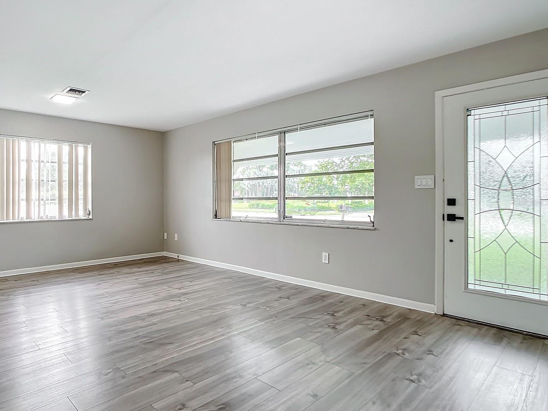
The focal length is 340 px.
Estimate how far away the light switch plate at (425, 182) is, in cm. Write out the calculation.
Opposite edges: (414, 182), (434, 182)
Actual size ≈ 20.2 cm
Apparent size = 434 - 414 = 20 px
Distance from the camera = focal length × actual size / apparent size = 340 × 20.2 / 20 = 343.4 cm
